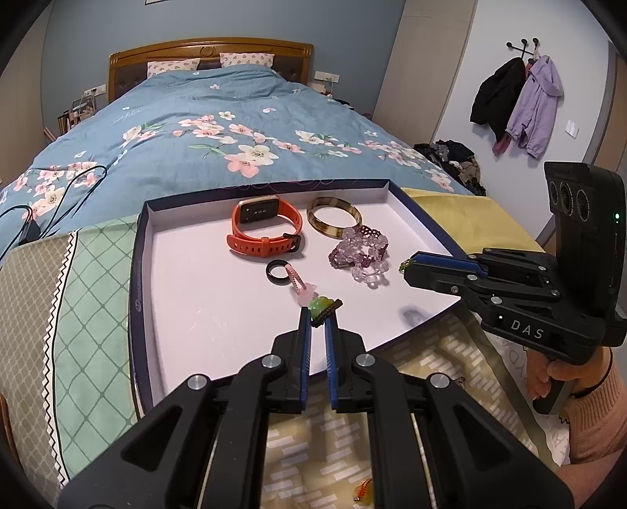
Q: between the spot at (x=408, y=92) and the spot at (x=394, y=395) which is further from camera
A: The spot at (x=408, y=92) lies farther out.
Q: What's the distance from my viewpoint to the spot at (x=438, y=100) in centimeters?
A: Its depth is about 155.9cm.
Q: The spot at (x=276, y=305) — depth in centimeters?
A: About 17.7cm.
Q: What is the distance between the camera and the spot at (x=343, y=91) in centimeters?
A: The spot at (x=343, y=91) sits about 208.9cm away.
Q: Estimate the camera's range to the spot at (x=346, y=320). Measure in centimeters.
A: 18.1cm.
